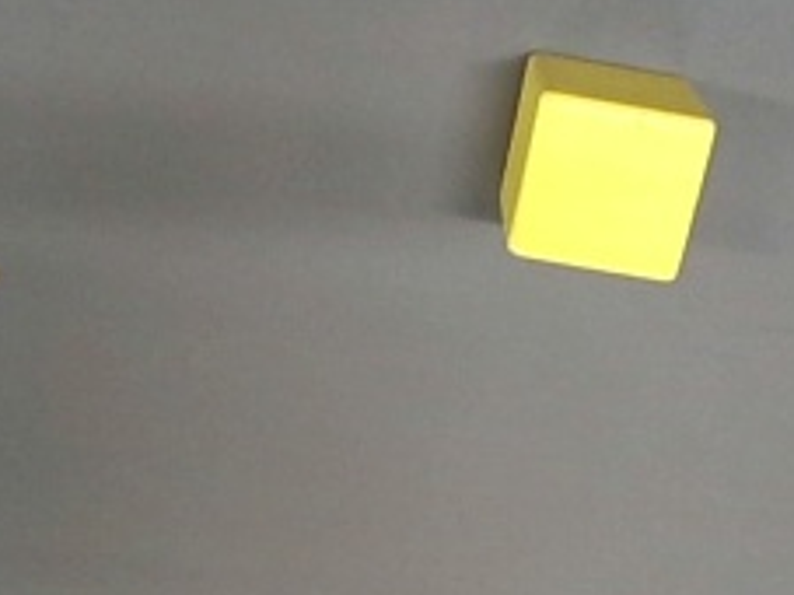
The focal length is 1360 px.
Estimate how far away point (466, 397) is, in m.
0.450
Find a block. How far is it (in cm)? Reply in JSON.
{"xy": [610, 169], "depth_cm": 37.1}
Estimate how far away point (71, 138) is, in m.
0.419
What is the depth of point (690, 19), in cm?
40.4
